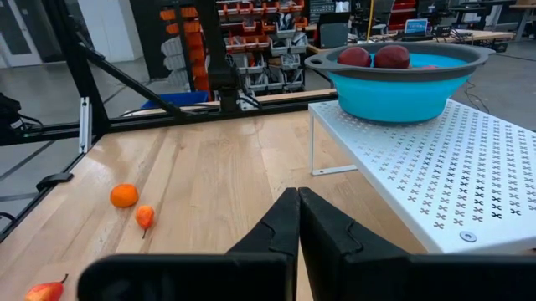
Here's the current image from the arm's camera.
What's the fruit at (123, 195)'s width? I'd put it at 44 millimeters.
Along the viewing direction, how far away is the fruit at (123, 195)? About 459 millimeters.
